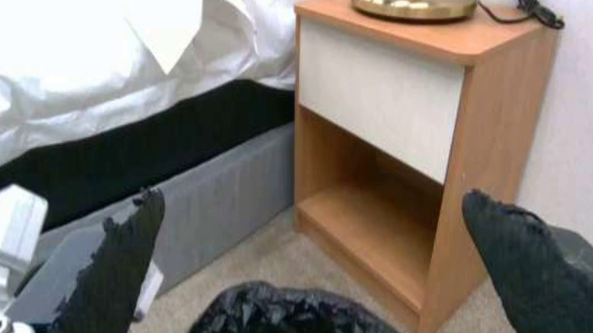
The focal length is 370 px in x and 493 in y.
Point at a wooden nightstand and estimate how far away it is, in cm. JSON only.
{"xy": [418, 115], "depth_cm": 60.8}
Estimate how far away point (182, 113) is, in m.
0.764
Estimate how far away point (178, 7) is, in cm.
58.1
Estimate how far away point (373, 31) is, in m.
0.624
